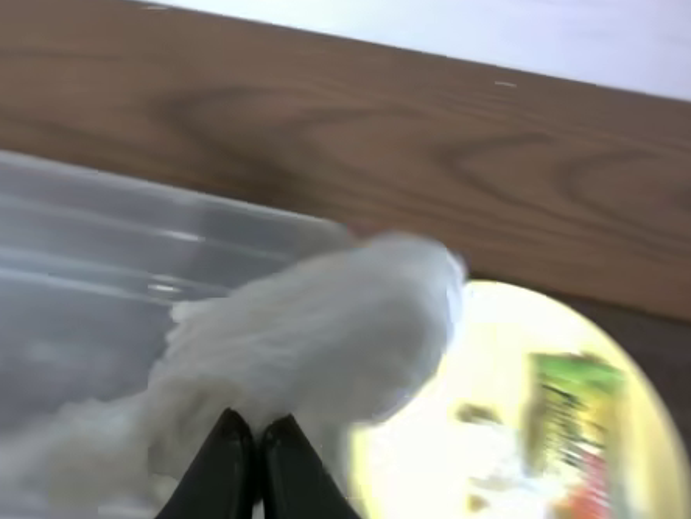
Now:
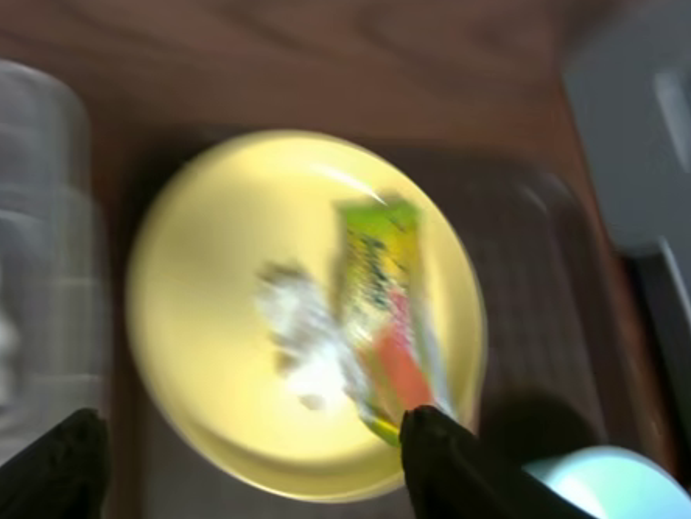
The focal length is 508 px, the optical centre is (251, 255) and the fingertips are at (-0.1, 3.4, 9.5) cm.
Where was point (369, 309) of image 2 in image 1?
[563, 467]
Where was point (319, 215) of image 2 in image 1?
[517, 363]
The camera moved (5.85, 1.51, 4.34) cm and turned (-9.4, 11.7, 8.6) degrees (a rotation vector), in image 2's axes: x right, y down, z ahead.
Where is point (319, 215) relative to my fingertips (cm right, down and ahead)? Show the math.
Match in image 1: (517, 363)
Lens distortion: small
Corrected for the turn = (517, 363) rotated by (9.4, -11.7, -8.6) degrees = (399, 243)
Parallax in x = 399 - 319 = 80 px
Pixels from centre = 399 - 251 = 148 px
Depth = (focal length * move right - pixels from centre * move ahead) / parallax = (508 * 5.85 - 148 * 4.34) / 80 = (2971.8 - 642.32) / 80 = 2329.48 / 80 = 29.1 cm
Right of the camera = (x - centre x) * depth / focal length = (319 - 251) * 29.1 / 508 = 3.9 cm
Down from the camera = (y - centre y) * depth / focal length = (215 - 255) * 29.1 / 508 = -2.3 cm
Offset = (right, down, depth) - fingertips = (3.9, -2.3, 29.1) - (-0.1, 3.4, 9.5) = (4.0, -5.7, 19.6) cm
Between the fingers? no
